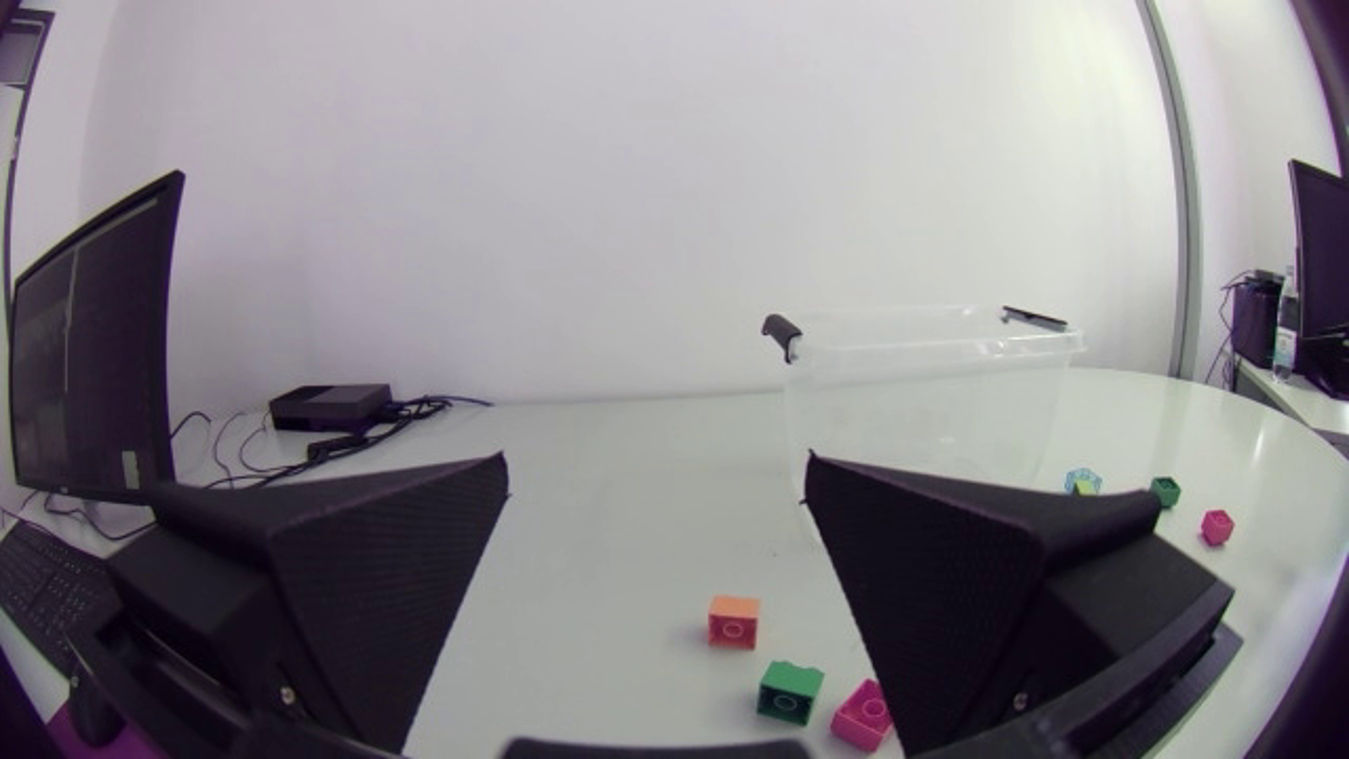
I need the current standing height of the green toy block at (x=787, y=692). 3.3 centimeters
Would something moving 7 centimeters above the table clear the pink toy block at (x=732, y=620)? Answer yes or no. yes
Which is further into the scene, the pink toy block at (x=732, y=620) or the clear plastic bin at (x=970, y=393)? the clear plastic bin
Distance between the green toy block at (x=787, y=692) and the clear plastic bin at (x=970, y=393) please 25.7 centimeters
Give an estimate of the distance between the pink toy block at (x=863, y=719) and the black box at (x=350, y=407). 79.6 centimeters
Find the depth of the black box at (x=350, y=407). 67.4 centimeters
